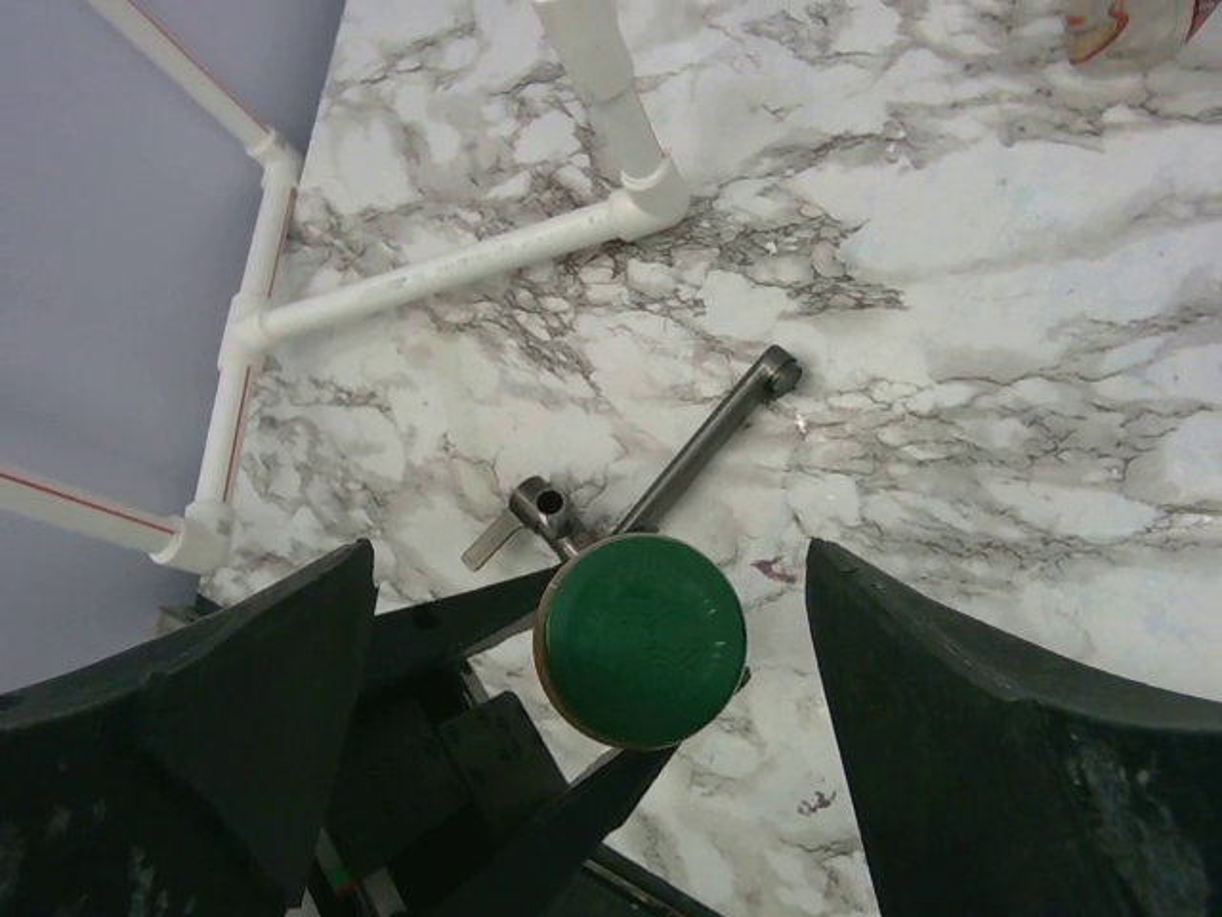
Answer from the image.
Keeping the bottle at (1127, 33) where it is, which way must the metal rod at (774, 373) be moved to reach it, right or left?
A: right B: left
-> A
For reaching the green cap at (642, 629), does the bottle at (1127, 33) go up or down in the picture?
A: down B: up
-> A
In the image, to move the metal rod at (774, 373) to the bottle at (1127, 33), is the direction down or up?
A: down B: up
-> B
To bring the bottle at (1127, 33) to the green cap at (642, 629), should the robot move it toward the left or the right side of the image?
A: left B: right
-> A
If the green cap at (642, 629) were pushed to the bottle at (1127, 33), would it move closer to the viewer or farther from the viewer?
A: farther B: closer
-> A
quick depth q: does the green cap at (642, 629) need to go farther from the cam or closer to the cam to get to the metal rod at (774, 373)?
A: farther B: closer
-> A
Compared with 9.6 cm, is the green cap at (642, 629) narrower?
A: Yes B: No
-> A
